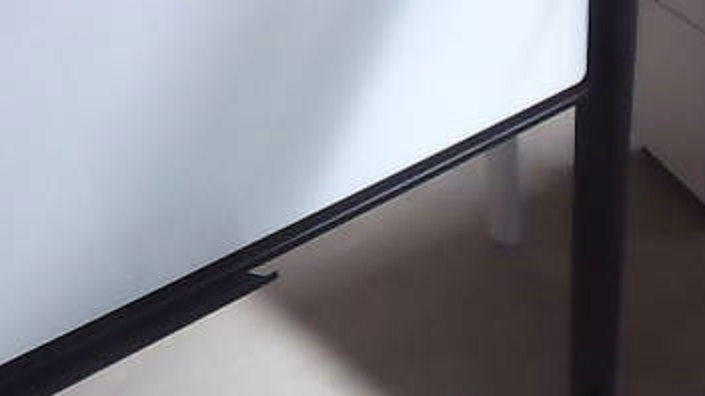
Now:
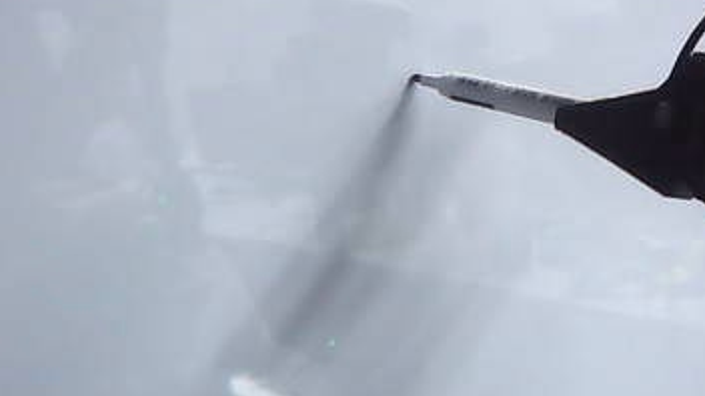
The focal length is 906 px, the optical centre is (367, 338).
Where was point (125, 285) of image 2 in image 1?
out of view
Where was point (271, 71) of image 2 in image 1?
out of view
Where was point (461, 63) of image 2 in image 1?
out of view
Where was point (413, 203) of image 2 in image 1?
out of view
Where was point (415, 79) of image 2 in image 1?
out of view
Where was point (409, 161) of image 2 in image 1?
out of view
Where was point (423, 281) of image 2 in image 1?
out of view
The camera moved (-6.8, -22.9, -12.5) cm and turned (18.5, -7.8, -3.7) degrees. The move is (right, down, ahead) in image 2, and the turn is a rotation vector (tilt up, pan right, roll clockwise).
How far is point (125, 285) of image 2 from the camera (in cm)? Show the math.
Match in image 1: out of view, so can't triangulate
Estimated depth ~ 44.8 cm
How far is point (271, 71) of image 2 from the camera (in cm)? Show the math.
Match in image 1: out of view, so can't triangulate
Estimated depth ~ 46.3 cm
